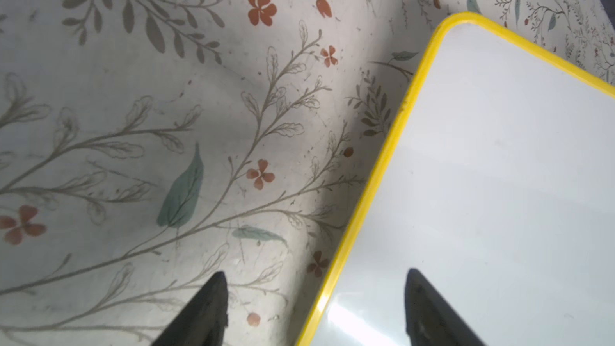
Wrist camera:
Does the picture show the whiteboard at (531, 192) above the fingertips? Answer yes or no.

Yes.

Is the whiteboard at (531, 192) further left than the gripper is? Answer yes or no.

No.

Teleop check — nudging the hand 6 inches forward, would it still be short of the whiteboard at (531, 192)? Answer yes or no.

No.

